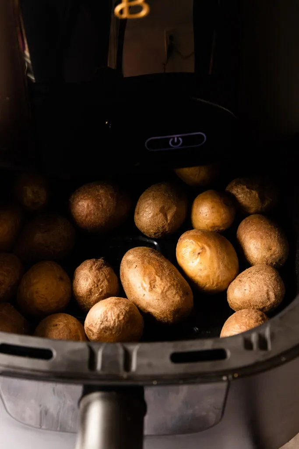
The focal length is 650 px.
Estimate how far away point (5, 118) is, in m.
0.549
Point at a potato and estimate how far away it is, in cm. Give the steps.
Position in the image: (155, 285)
Endpoints: (126, 253), (184, 316)
Size in the image = sqrt((184 - 126)^2 + (316 - 253)^2) = 86 px
True size ≈ 7.3 cm
Distance from the camera = focal length * true size / size in the image = 650 * 7.3 / 86 = 55.2 cm
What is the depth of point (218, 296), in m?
0.595
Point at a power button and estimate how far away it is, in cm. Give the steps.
Position in the image: (175, 141)
Endpoints: (145, 145), (206, 138)
Size in the image = sqrt((206 - 145)^2 + (145 - 138)^2) = 61 px
True size ≈ 5.4 cm
Distance from the camera = focal length * true size / size in the image = 650 * 5.4 / 61 = 57.5 cm
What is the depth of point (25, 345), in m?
0.447
